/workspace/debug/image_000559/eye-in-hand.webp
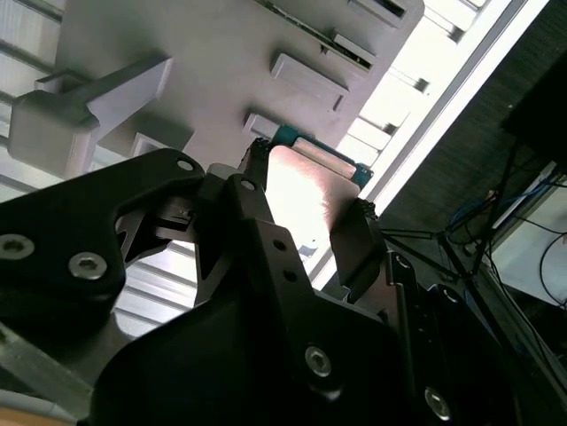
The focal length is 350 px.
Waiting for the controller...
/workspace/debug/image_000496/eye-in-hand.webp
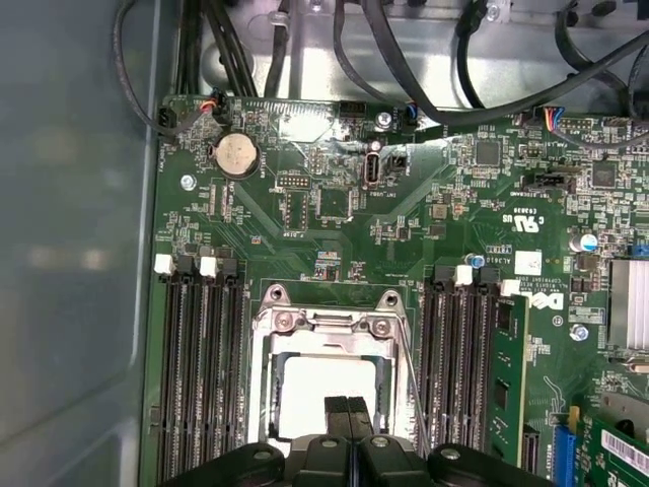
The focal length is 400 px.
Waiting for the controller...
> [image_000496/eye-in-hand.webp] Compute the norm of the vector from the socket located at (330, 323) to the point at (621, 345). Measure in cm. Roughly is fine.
about 14cm
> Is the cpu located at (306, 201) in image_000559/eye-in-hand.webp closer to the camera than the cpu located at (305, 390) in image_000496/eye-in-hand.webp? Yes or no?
yes
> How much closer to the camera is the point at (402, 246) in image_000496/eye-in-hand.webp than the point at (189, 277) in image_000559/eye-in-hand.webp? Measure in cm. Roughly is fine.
18cm
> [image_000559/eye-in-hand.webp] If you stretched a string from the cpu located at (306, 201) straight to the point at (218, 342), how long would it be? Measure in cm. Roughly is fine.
about 9cm
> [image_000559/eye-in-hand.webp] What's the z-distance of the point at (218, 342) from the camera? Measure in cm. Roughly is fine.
about 7cm
